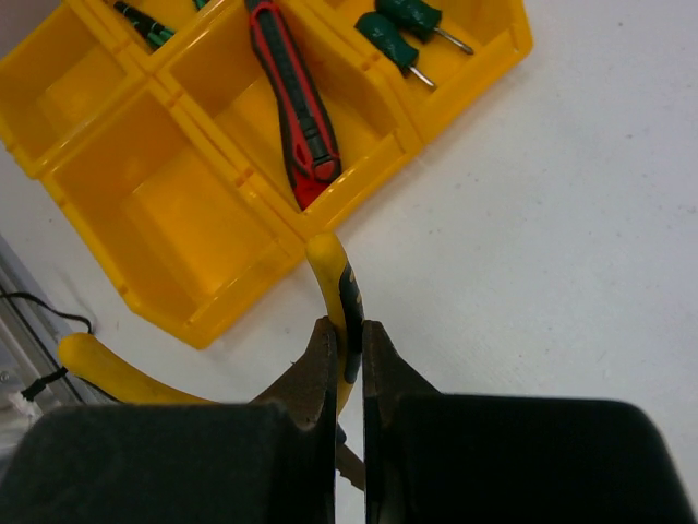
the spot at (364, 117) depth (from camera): 14.0 in
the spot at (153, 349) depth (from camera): 14.4 in
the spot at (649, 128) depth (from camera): 13.5 in
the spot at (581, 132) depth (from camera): 13.7 in
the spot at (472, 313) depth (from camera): 13.2 in
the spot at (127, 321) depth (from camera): 14.8 in
